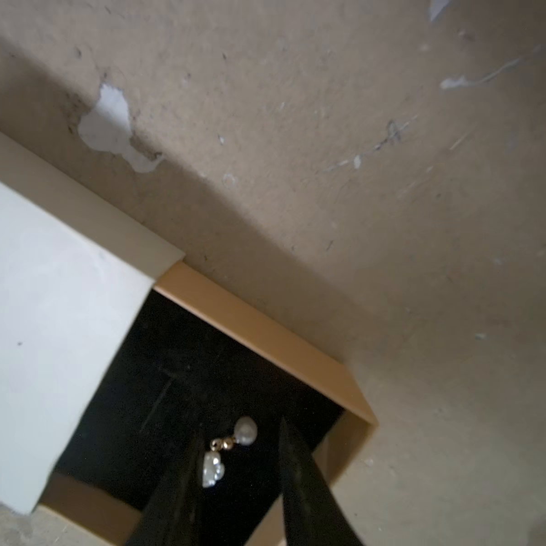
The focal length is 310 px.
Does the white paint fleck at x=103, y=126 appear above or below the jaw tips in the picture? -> above
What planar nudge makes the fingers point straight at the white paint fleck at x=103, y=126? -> left by 5 centimeters, up by 8 centimeters
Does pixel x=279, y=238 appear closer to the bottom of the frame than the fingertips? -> no
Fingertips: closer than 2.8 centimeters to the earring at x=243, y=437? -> yes
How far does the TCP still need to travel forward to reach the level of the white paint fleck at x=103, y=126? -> about 5 centimeters
